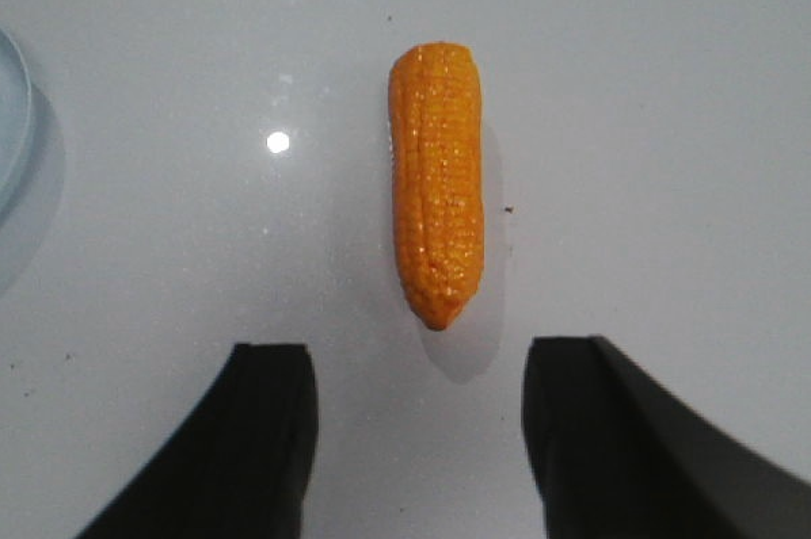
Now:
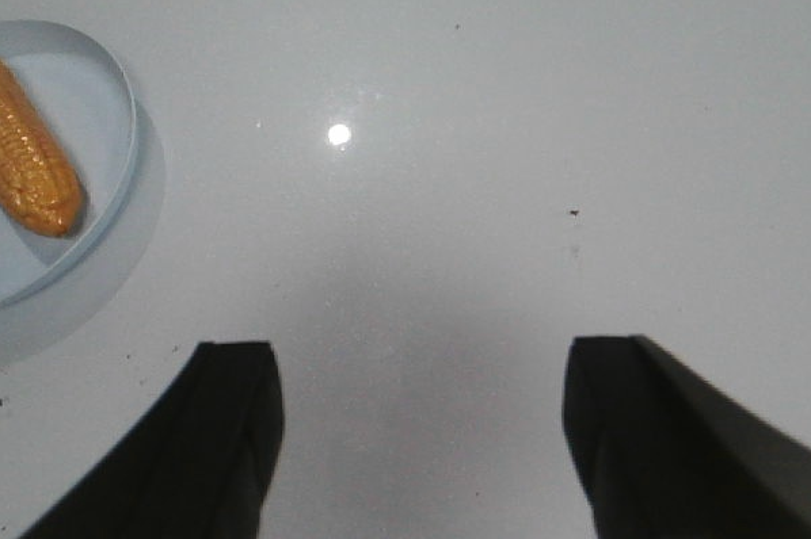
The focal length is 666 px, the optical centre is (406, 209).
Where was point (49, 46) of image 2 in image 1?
out of view
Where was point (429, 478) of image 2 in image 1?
[352, 495]
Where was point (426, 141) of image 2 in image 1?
[355, 135]
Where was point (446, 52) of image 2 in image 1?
[378, 44]
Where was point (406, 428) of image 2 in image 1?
[327, 440]
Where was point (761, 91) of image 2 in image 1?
[693, 91]
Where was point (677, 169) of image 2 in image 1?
[612, 167]
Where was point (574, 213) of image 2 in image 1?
[508, 210]
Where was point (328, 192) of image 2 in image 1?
[249, 187]
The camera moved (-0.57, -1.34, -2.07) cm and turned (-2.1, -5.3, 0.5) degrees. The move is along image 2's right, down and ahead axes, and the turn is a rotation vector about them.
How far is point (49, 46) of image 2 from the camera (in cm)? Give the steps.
Match in image 1: out of view, so can't triangulate
Depth ≈ 41.3 cm
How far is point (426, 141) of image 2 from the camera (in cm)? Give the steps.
Match in image 1: (355, 135)
Lens distortion: small
Without the rotation = (355, 135) rotated by (2.1, 5.3, -0.5) degrees = (416, 111)
Disparity in y = 111 − 141 = -30 px
Pixels from centre = 111 − 209 = -98 px
Depth = (focal length × move down − pixels from centre × move ahead) ÷ disparity = (666 × (-1.34) − (-98) × (-2.07)) ÷ (-30) = (-892.44 − 202.86) ÷ (-30) = -1095.3 ÷ (-30) = 36.5 cm
